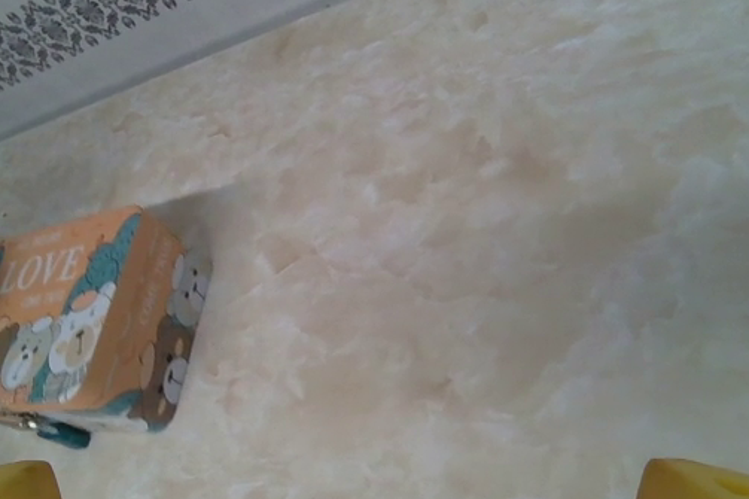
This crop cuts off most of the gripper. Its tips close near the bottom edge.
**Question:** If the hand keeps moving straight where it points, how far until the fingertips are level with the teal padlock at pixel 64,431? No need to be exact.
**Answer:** approximately 23 cm

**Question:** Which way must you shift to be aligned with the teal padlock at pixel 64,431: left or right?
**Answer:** left

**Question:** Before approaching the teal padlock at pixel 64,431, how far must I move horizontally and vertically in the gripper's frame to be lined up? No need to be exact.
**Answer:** 19 cm to the left and 19 cm down

